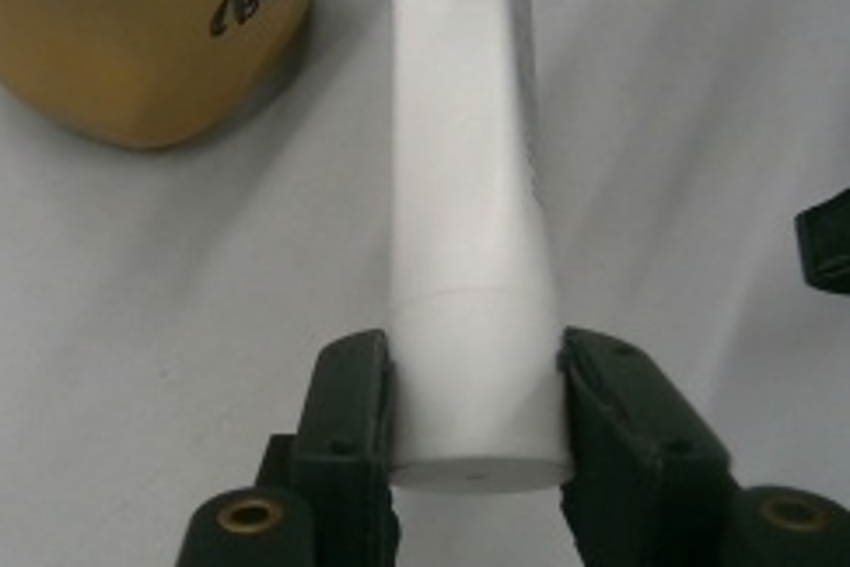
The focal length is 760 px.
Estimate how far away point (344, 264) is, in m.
0.170
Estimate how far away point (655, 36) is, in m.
0.197
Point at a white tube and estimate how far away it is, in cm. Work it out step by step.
Pixel: (473, 320)
Endpoints: (394, 213), (541, 209)
Apparent size = sqrt((541 - 394)**2 + (213 - 209)**2) = 147 px
Real size ~ 1.7 cm
Depth = focal length * real size / apparent size = 760 * 1.7 / 147 = 8.8 cm
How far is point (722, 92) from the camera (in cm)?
19.3
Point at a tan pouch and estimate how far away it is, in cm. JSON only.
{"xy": [131, 26], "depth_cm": 13.5}
